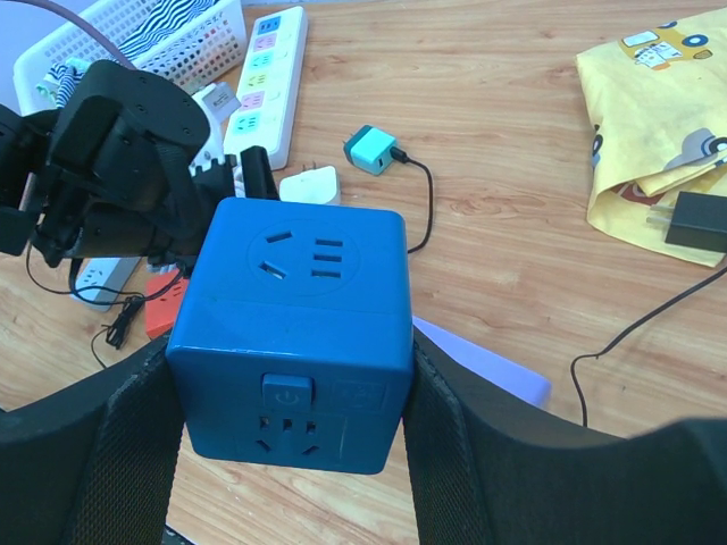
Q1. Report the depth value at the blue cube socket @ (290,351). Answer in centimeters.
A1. 11 centimeters

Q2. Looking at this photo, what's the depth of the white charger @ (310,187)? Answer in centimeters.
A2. 52 centimeters

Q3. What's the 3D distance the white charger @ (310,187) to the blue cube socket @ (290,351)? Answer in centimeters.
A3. 43 centimeters

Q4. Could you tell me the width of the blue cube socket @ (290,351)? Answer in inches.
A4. 2 inches

